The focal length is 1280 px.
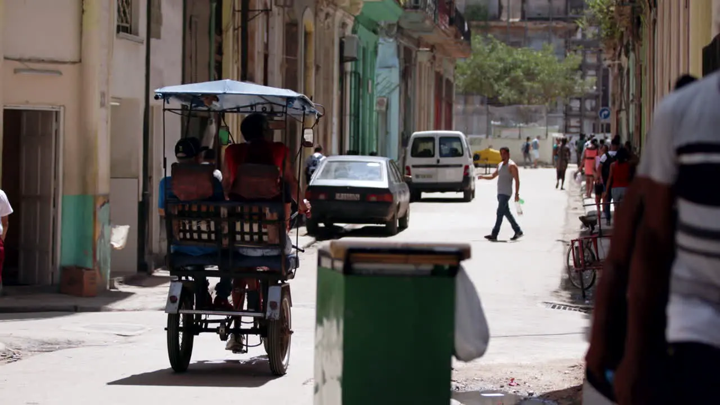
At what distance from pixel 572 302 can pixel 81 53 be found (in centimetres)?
622

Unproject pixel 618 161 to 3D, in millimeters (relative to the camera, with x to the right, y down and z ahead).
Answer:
(4071, -651, 20219)

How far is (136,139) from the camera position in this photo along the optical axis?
17.0 m

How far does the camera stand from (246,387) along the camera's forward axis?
8727 mm

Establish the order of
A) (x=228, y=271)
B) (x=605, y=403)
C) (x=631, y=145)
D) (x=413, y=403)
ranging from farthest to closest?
(x=631, y=145) > (x=228, y=271) > (x=605, y=403) > (x=413, y=403)

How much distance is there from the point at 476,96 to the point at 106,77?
65040 mm

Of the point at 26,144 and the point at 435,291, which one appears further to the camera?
the point at 26,144

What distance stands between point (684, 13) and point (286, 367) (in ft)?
31.2

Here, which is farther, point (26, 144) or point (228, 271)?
point (26, 144)

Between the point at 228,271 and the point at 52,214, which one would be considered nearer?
the point at 228,271

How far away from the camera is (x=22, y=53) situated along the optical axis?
14.4m

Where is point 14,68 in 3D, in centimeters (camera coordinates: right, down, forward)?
(-385, -149, 1429)

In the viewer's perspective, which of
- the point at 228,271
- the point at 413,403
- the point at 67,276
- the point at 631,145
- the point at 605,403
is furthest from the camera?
the point at 631,145

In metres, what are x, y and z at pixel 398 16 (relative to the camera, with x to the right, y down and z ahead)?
(1.20, -5.80, 40.06)

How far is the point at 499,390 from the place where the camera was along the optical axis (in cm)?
855

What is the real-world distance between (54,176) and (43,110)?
78 cm

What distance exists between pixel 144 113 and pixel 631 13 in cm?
1868

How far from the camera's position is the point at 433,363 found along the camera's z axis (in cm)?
526

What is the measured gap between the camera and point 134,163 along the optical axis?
16938 millimetres

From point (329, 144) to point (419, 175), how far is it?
316 centimetres

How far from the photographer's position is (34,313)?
12.8 metres

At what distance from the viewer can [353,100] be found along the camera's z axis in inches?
1422

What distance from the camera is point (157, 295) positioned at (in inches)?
573
